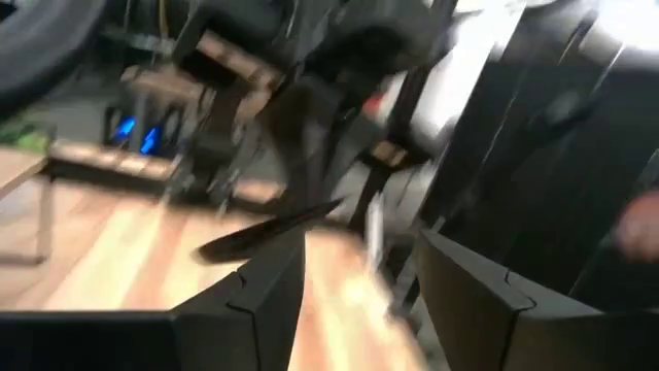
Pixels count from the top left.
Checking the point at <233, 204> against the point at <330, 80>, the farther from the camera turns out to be the point at <233, 204>.
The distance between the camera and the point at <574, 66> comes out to 86.1 in.
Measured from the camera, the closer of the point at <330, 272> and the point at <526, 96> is the point at <330, 272>.
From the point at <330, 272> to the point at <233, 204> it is 10.2 in.
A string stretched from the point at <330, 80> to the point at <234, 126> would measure 16.7 in.
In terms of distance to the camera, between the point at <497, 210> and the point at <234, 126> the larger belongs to the point at <497, 210>.
